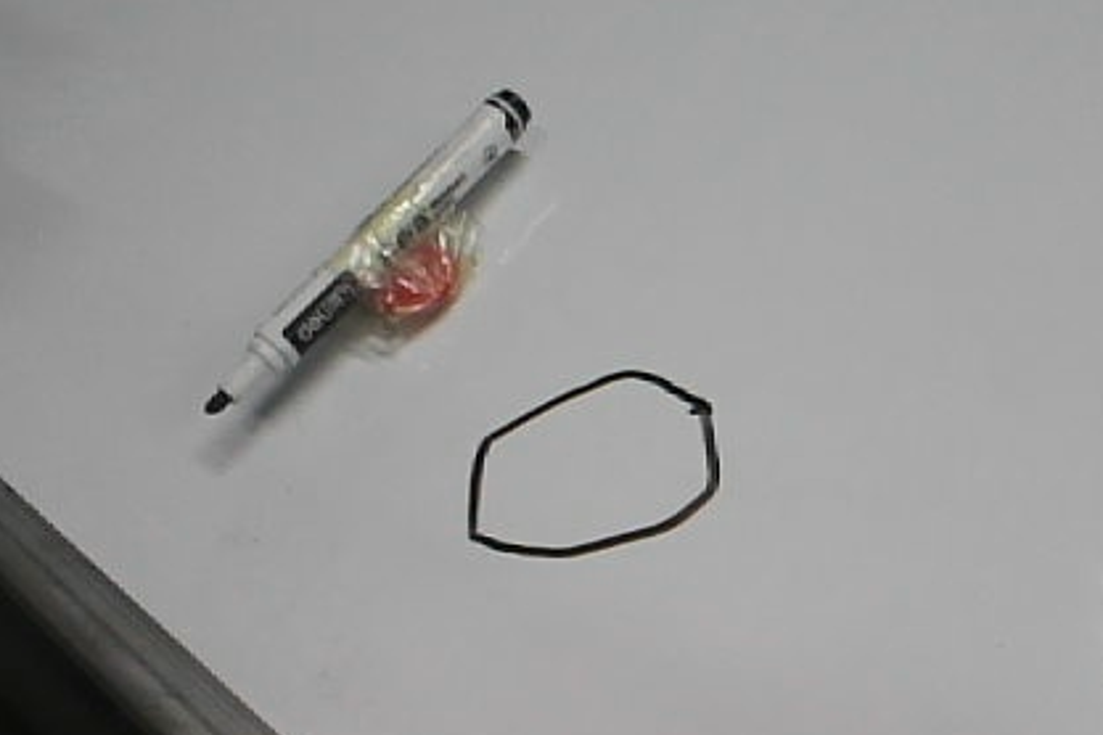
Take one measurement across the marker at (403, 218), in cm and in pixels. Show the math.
True size ≈ 13.9 cm
Edges: (208, 411), (523, 101)
Apparent size = sqrt((523 - 208)^2 + (411 - 101)^2) = 442 px
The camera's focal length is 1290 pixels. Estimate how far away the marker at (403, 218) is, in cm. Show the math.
Depth = focal length * true size / apparent size = 1290 * 13.9 / 442 = 40.6 cm
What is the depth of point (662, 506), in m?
0.353
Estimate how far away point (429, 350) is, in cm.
40.0
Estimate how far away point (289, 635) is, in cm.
36.0
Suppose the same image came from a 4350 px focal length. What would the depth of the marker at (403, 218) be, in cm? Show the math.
Depth = focal length * true size / apparent size = 4350 * 13.9 / 442 = 136.8 cm
